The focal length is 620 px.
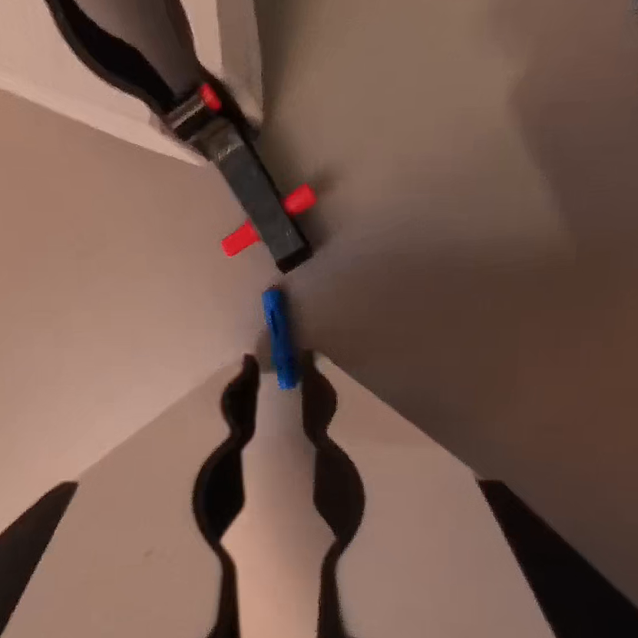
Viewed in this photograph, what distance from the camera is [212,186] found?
0.152 meters

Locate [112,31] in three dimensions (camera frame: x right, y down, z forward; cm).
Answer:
(-4.7, -6.3, 15.0)

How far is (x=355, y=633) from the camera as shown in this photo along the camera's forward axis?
66mm

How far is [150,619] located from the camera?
0.067 metres

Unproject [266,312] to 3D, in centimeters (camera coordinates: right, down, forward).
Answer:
(-1.3, 0.0, 14.9)

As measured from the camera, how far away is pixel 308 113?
0.484ft

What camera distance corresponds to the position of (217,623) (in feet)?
0.218

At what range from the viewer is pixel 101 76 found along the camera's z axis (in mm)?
116

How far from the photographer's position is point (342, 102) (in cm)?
14.6

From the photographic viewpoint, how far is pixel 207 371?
6.23 inches

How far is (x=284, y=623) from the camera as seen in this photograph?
165 millimetres
